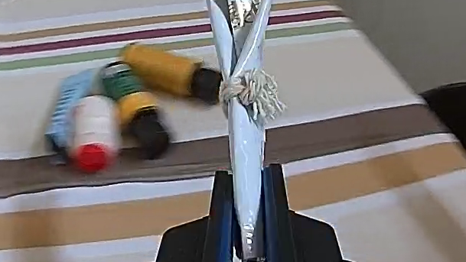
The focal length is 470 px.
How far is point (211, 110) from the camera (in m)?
0.29
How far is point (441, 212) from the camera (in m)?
0.23
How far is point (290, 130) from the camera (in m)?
0.28
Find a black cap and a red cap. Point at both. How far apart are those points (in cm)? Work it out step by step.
Black cap: at (148, 130), depth ≈ 24.4 cm
Red cap: at (93, 157), depth ≈ 23.2 cm
Difference in the image plane ≈ 3.1 cm
Depth difference = 24.4 - 23.2 = 1.2 cm
Distance = √(difference in the image plane² + depth difference²) = √(3.1² + 1.2²) = 3.3 cm
